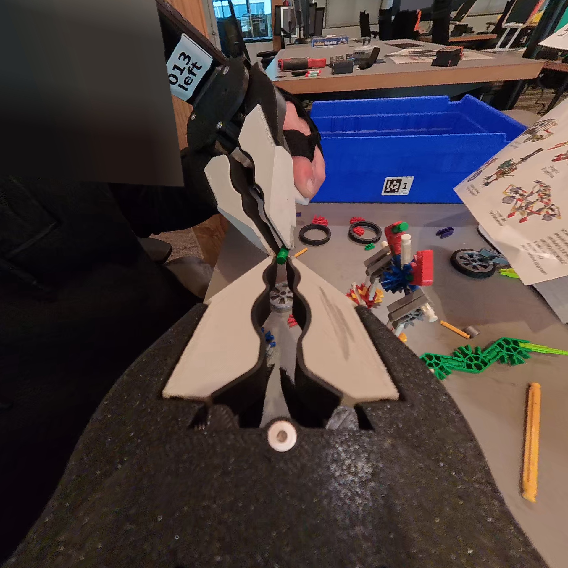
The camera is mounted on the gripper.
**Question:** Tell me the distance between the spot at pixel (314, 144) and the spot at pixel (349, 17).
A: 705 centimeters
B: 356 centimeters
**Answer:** A

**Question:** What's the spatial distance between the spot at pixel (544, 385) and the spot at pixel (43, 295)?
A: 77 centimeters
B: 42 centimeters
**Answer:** B

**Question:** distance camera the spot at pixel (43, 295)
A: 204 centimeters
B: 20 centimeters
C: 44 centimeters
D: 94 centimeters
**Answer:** B

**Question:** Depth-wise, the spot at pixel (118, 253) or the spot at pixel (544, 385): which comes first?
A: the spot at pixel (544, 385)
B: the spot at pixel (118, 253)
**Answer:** A

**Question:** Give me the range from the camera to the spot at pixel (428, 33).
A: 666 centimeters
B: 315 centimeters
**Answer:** B

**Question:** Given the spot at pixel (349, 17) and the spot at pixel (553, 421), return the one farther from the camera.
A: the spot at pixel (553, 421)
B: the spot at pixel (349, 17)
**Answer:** B

